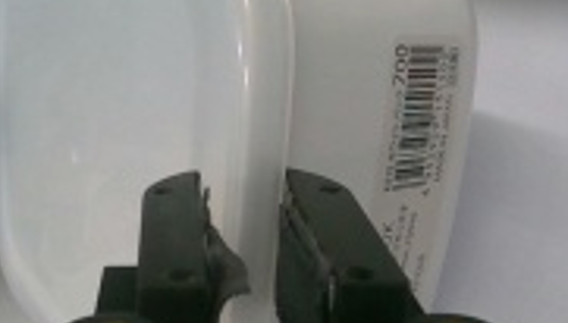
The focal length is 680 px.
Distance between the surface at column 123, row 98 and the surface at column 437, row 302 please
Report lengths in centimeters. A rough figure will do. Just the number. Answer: 9
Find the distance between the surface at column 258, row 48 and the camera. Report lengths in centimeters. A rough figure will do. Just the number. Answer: 10
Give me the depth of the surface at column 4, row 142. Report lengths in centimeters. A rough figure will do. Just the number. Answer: 19
